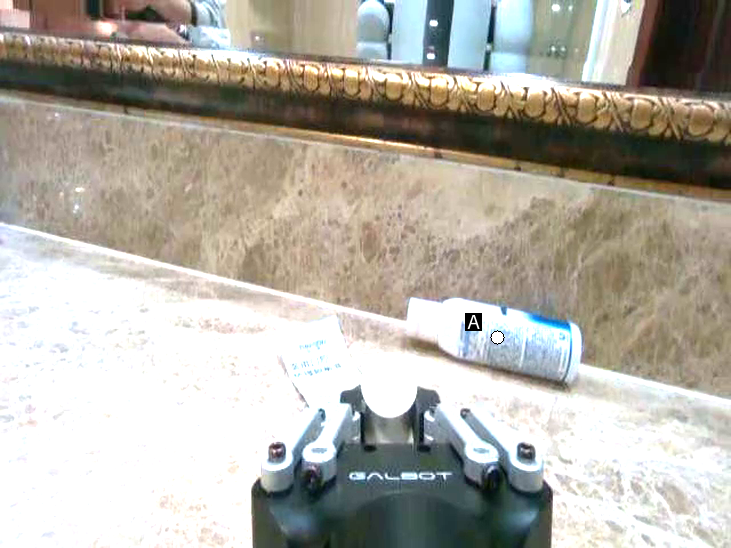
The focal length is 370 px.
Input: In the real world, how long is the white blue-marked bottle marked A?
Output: 5.5 in
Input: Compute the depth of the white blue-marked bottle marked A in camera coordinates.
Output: 12.0 in
